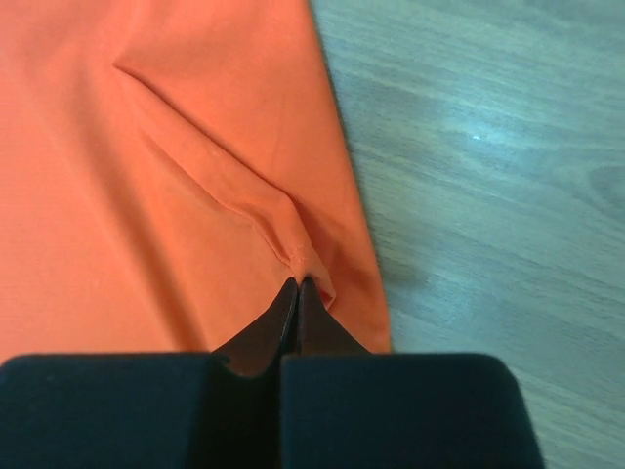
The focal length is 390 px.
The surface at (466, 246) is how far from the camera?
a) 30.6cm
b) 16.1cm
b)

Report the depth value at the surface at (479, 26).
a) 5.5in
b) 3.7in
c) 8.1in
a)

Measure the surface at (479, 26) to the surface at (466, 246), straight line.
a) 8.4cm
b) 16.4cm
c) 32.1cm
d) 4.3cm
a)

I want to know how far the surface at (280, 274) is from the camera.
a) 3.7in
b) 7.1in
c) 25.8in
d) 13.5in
b)

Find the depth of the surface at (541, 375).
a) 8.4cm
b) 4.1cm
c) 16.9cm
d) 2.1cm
c)

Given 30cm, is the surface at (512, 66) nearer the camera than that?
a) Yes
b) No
a)

